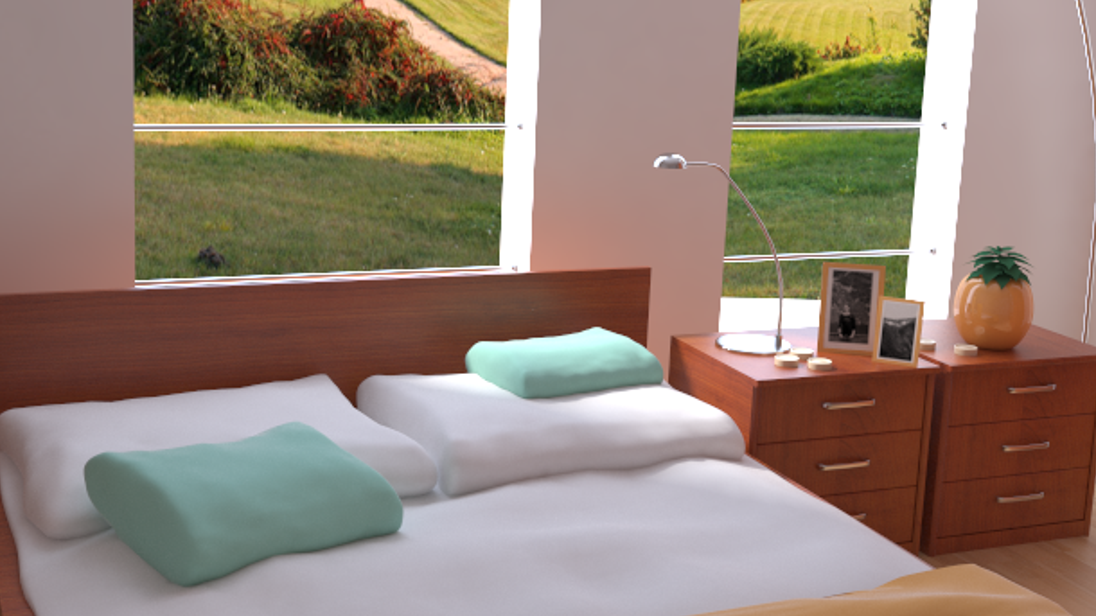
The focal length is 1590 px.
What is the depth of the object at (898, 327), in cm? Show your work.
Endpoints: (903, 299), (895, 364)
Real size ≈ 13.6 cm
Apparent size = √((903 − 895)² + (364 − 299)²) = 65 px
Depth = focal length × real size / apparent size = 1590 × 13.6 / 65 = 332.7 cm
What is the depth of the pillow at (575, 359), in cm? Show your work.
Endpoints: (468, 371), (647, 350)
Real size ≈ 36.5 cm
Apparent size = √((647 − 468)² + (371 − 350)²) = 180 px
Depth = focal length × real size / apparent size = 1590 × 36.5 / 180 = 322.4 cm
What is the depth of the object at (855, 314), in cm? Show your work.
Endpoints: (850, 263), (850, 352)
Real size ≈ 18.9 cm
Apparent size = 352 − 263 = 89 px
Depth = focal length × real size / apparent size = 1590 × 18.9 / 89 = 337.7 cm
